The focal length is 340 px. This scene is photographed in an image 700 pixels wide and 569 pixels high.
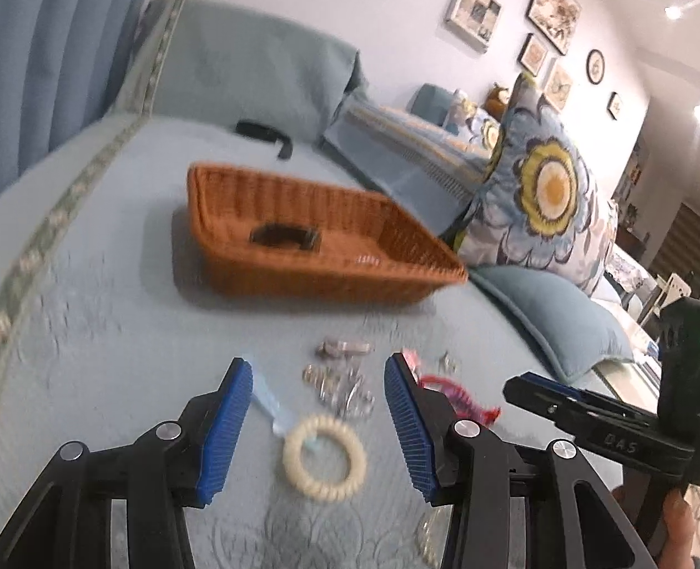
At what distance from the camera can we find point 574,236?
0.598 meters

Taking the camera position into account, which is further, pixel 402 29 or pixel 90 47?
pixel 402 29

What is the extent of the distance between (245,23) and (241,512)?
127.3 cm

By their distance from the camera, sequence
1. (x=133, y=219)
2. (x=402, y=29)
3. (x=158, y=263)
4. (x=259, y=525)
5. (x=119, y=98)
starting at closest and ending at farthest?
(x=259, y=525)
(x=158, y=263)
(x=133, y=219)
(x=119, y=98)
(x=402, y=29)

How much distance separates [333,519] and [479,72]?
6.283 feet

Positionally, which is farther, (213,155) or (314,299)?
(213,155)

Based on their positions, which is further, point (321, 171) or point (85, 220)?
point (321, 171)

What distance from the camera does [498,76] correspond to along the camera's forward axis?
4.902 feet

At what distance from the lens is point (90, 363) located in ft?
0.550

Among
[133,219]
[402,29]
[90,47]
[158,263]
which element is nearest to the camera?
[158,263]

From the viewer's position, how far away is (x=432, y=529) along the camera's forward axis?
172 millimetres

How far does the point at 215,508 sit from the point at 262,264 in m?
0.163

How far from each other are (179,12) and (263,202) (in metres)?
0.985

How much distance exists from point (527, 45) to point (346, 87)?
122.7 cm

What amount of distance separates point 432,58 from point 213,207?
1.481 meters

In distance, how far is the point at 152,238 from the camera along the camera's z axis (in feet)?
0.990

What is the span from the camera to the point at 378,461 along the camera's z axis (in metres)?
0.204

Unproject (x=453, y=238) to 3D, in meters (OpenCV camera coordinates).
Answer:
(0.208, -0.090, 0.661)

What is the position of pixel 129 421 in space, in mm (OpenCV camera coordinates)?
(-124, 80, 154)

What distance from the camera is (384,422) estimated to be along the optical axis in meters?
0.234

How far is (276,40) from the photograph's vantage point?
942 millimetres

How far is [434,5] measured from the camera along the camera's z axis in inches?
45.26

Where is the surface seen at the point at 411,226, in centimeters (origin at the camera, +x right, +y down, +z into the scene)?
(8.3, -7.7, 44.8)
